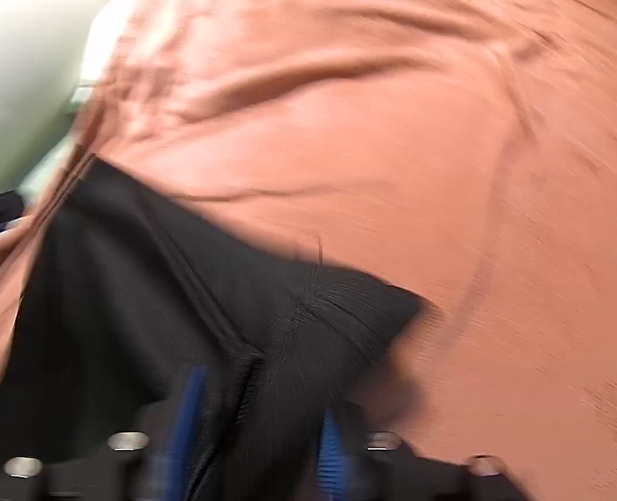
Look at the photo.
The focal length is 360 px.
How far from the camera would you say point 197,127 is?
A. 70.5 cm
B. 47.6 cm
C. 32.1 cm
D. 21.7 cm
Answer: C. 32.1 cm
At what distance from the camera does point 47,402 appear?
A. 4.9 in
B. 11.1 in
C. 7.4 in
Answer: C. 7.4 in
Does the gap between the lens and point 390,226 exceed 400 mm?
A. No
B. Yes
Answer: A. No
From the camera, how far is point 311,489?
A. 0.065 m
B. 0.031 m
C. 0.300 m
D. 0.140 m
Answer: D. 0.140 m
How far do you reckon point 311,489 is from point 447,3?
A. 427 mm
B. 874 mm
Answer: A. 427 mm
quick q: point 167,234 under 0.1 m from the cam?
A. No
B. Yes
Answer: A. No
